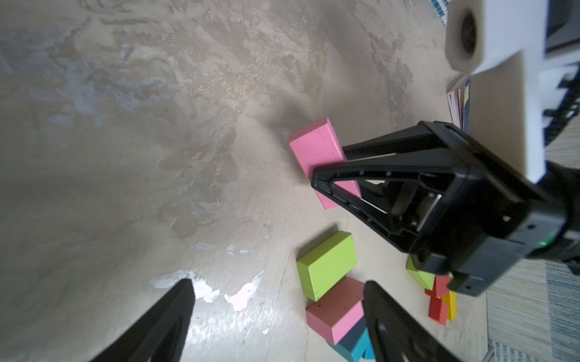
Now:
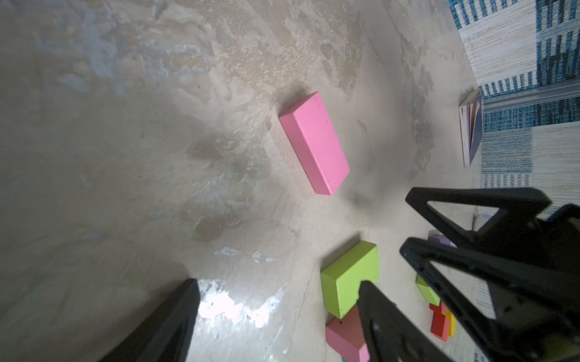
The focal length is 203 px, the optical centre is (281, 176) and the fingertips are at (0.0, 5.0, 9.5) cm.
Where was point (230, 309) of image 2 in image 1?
[208, 295]
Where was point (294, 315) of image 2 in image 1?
[272, 300]
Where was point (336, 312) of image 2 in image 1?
[311, 296]
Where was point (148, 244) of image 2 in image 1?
[131, 242]
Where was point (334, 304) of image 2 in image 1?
[309, 289]
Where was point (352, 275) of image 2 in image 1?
[327, 262]
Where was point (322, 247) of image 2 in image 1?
[297, 238]
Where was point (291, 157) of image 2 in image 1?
[258, 161]
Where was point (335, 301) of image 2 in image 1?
[309, 286]
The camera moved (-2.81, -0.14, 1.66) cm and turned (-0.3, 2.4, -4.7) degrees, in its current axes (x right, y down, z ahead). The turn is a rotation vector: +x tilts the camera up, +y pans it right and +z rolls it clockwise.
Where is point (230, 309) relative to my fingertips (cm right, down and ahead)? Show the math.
Same point in image 1: (208, 295)
Lens distortion: small
With the camera's turn undone = (208, 295) rotated by (0.3, -2.4, 4.7) degrees = (189, 289)
Shift in x = 189 − 230 = -41 px
Pixels from centre = 189 − 281 = -92 px
Depth = (focal length × move right − pixels from centre × move ahead) / shift = (203 × (-2.81) − (-92) × 1.66) / (-41) = (-570.43 − (-152.72)) / (-41) = -417.71 / (-41) = 10.2 cm
Right of the camera ≈ -2.6 cm
Down from the camera ≈ 6.3 cm
From the fingertips = (right, down, depth) − fingertips = (-2.6, 6.3, 10.2) − (0.0, 5.0, 9.5) = (-2.6, 1.3, 0.7) cm
Between the fingers? maybe
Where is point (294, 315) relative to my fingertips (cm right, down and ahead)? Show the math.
Same point in image 1: (272, 300)
Lens distortion: small
With the camera's turn undone = (272, 300) rotated by (0.3, -2.4, 4.7) degrees = (253, 298)
Shift in x = 253 − 294 = -41 px
Pixels from centre = 253 − 281 = -28 px
Depth = (focal length × move right − pixels from centre × move ahead) / shift = (203 × (-2.81) − (-28) × 1.66) / (-41) = (-570.43 − (-46.48)) / (-41) = -523.95 / (-41) = 12.8 cm
Right of the camera ≈ 0.8 cm
Down from the camera ≈ 8.3 cm
From the fingertips = (right, down, depth) − fingertips = (0.8, 8.3, 12.8) − (0.0, 5.0, 9.5) = (0.8, 3.3, 3.3) cm
Between the fingers? no
